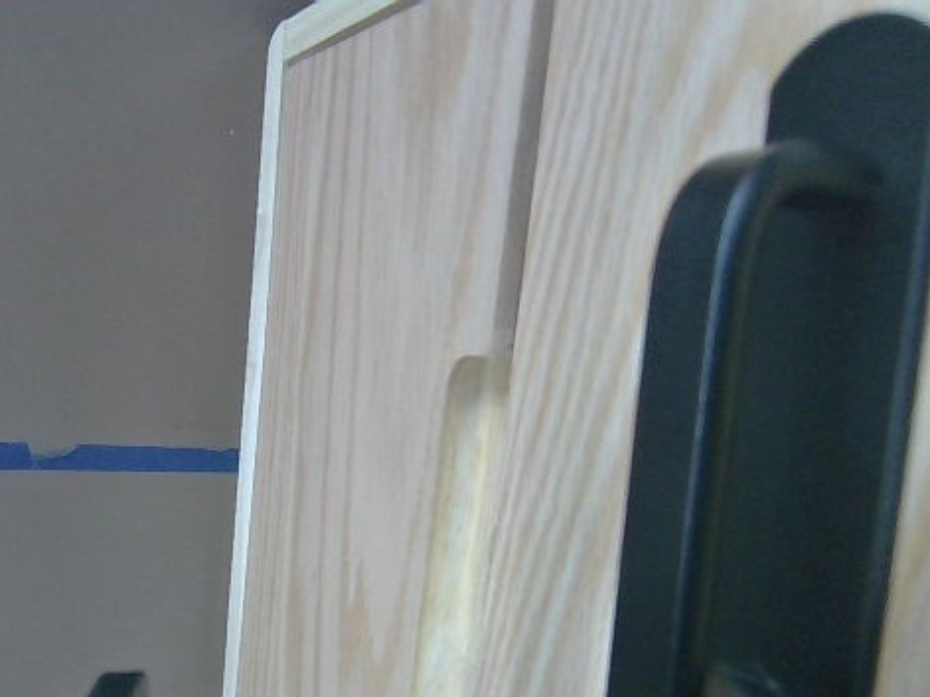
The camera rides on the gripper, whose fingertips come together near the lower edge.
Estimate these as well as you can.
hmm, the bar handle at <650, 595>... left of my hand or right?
right
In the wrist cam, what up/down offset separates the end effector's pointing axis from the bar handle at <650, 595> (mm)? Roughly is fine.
up: 23 mm
